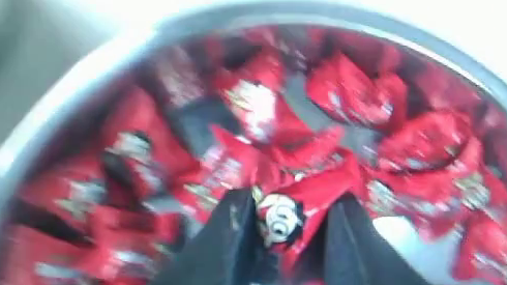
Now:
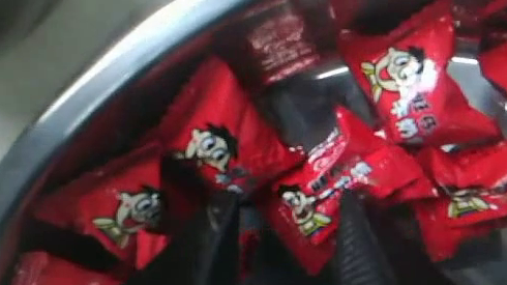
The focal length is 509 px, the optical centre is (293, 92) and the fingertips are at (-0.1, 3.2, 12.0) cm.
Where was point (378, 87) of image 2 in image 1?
[239, 107]
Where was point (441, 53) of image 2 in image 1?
[274, 84]
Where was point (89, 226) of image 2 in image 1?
[54, 206]
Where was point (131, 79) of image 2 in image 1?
[82, 98]
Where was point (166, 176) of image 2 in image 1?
[104, 171]
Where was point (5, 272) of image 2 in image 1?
[2, 238]
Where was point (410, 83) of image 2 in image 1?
[257, 104]
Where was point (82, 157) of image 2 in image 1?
[48, 156]
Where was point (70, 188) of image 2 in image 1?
[41, 178]
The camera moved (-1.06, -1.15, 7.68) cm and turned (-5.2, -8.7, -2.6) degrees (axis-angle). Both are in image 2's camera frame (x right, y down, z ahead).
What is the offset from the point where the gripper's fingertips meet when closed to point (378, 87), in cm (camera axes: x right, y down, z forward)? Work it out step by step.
Same point in image 1: (239, 107)
Lens distortion: small
With the camera's turn undone = (239, 107) rotated by (5.2, 8.7, 2.6) degrees = (317, 60)
Shift in x = 317 - 378 = -61 px
Pixels from centre = 317 - 293 = 24 px
Depth = (focal length * move right - pixels from centre * move ahead) / shift = (509 * (-1.06) - 24 * 7.68) / (-61) = (-539.54 - 184.32) / (-61) = -723.86 / (-61) = 11.9 cm
Right of the camera = (x - centre x) * depth / focal length = (378 - 293) * 11.9 / 509 = 2.0 cm
Down from the camera = (y - centre y) * depth / focal length = (87 - 92) * 11.9 / 509 = -0.1 cm
From the fingertips = (right, down, depth) - fingertips = (2.0, -0.1, 11.9) - (-0.1, 3.2, 12.0) = (2.1, -3.3, -0.1) cm
Between the fingers? no
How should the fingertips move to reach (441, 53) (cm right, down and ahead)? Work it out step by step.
Same point in image 1: (274, 84)
Lens distortion: small
With the camera's turn undone = (274, 84) rotated by (5.2, 8.7, 2.6) degrees = (353, 38)
Shift in x = 353 - 441 = -88 px
Pixels from centre = 353 - 293 = 60 px
Depth = (focal length * move right - pixels from centre * move ahead) / shift = (509 * (-1.06) - 60 * 7.68) / (-88) = (-539.54 - 460.8) / (-88) = -1000.34 / (-88) = 11.4 cm
Right of the camera = (x - centre x) * depth / focal length = (441 - 293) * 11.4 / 509 = 3.3 cm
Down from the camera = (y - centre y) * depth / focal length = (53 - 92) * 11.4 / 509 = -0.9 cm
From the fingertips = (right, down, depth) - fingertips = (3.3, -0.9, 11.4) - (-0.1, 3.2, 12.0) = (3.4, -4.1, -0.6) cm
Between the fingers? no
